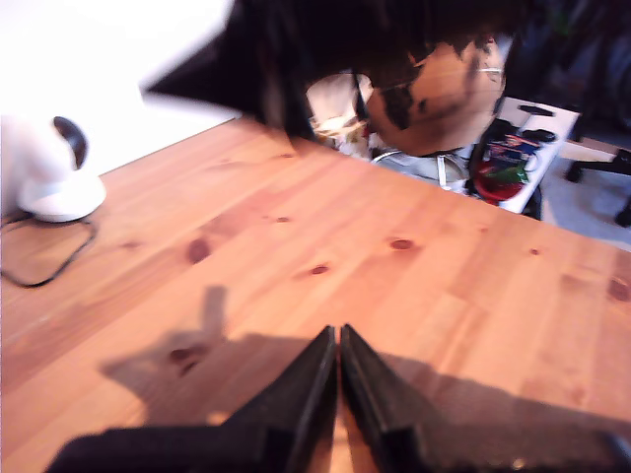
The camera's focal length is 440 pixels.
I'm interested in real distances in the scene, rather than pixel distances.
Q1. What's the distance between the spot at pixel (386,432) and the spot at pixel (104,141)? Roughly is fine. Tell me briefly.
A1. ~26 in

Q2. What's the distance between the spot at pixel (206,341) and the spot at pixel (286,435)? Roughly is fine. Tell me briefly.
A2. ~14 in

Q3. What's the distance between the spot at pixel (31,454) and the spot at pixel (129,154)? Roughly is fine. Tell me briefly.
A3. ~18 in

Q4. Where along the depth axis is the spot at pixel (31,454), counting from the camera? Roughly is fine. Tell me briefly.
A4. Around 12 in.

